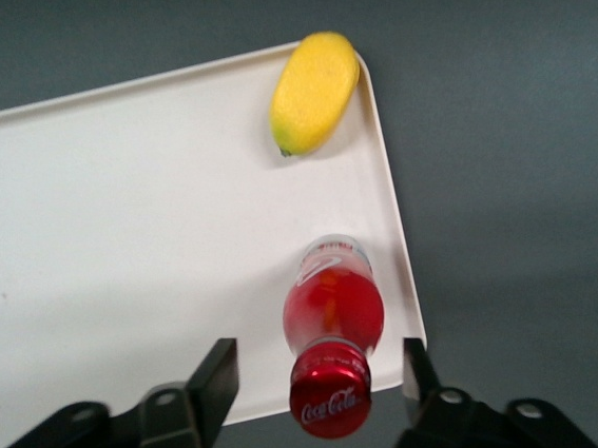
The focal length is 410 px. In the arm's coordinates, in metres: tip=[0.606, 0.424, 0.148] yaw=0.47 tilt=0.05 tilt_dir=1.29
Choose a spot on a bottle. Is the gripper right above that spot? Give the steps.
Bottle: at (333, 312)
Spot straight below the gripper: (314, 355)
Gap right in the image ≈ 0.007 m
Gap up in the image ≈ 0.005 m
Image right, in the arm's axes = (cos(yaw), sin(yaw)) = (cos(0.47), sin(0.47)) = (0.892, 0.453)
Image up, in the arm's axes = (-sin(yaw), cos(yaw)) = (-0.453, 0.892)
Move = gap right · image right + gap up · image up = 0.007 · (0.892, 0.453) + 0.005 · (-0.453, 0.892) = (0.004, 0.008) m
Goal = tip + move = (0.606, 0.424) + (0.004, 0.008) = (0.610, 0.432) m
Distance to move = √(0.004² + 0.008²) = 0.009 m
Lined up (within 0.02 m)? 0.009 < 0.02, so yes
